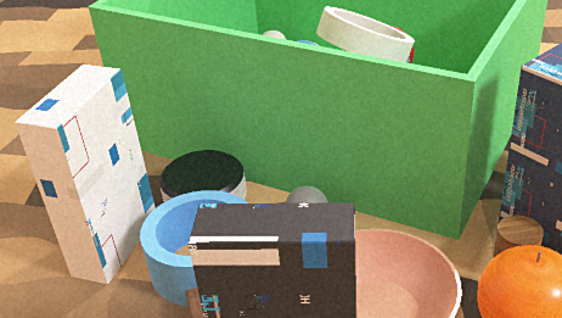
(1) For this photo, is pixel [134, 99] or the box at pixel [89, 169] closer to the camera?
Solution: box at pixel [89, 169]
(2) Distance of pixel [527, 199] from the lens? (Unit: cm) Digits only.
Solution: 59.1
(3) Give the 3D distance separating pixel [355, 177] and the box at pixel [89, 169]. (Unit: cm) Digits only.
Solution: 24.4
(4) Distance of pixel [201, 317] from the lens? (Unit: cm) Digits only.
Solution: 56.2
